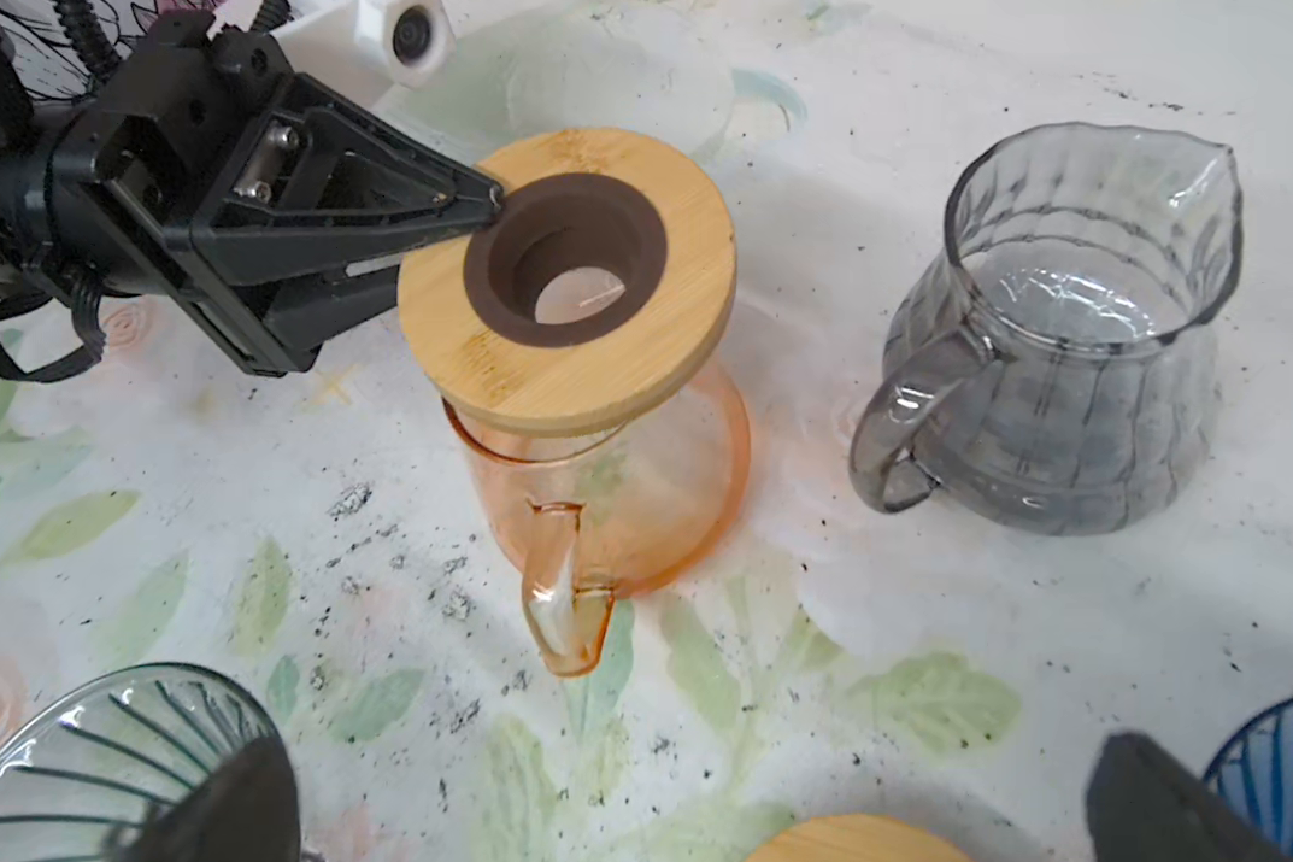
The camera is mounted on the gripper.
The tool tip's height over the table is 18.3 cm.
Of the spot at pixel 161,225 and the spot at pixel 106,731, the spot at pixel 161,225 is higher.
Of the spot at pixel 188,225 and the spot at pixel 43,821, the spot at pixel 43,821 is lower.
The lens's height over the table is 28.7 cm.
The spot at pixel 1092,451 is 4.9 cm above the table.
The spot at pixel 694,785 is 0.0 cm above the table.
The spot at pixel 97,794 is 6.4 cm above the table.
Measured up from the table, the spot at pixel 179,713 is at 7.5 cm.
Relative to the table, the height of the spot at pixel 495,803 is 0.0 cm.
